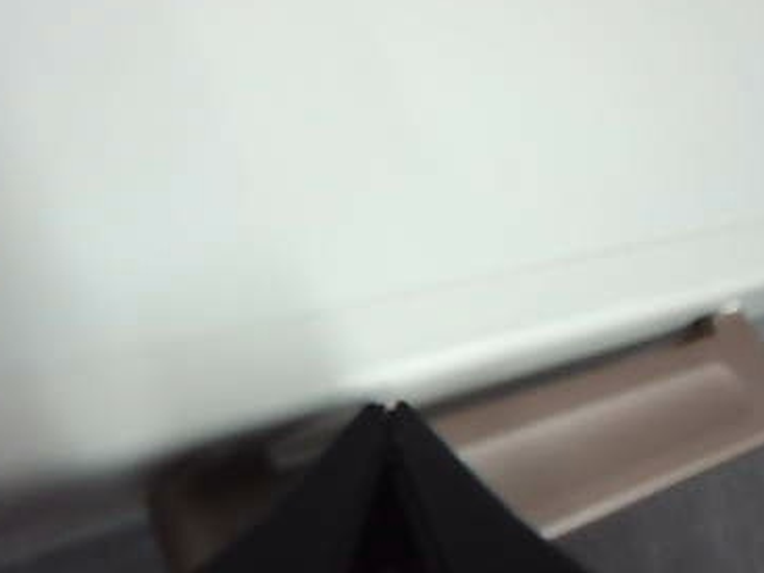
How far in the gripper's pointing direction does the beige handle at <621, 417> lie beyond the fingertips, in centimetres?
3.5
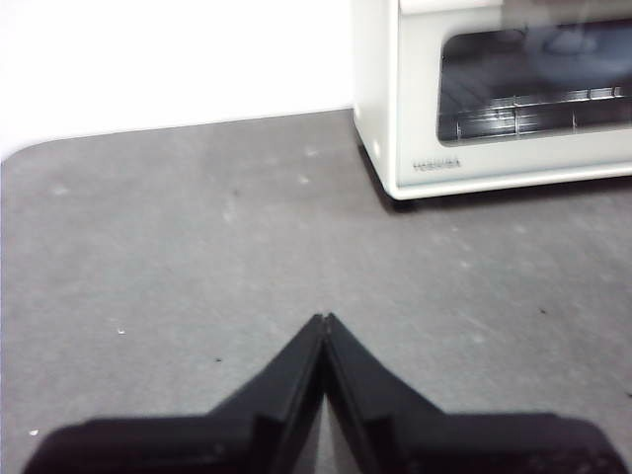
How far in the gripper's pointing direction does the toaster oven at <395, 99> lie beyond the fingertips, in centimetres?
25.8
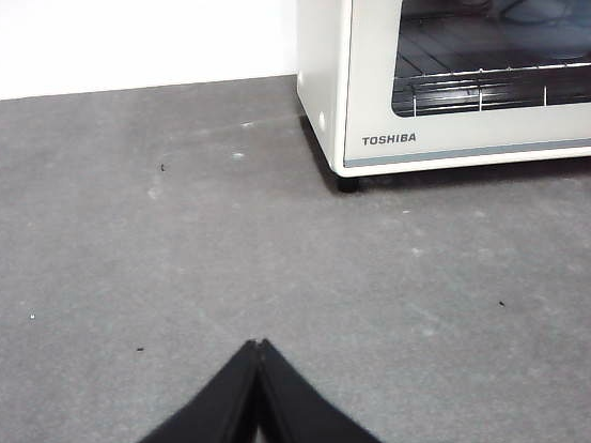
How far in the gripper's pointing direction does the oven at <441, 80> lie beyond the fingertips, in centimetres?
26.2
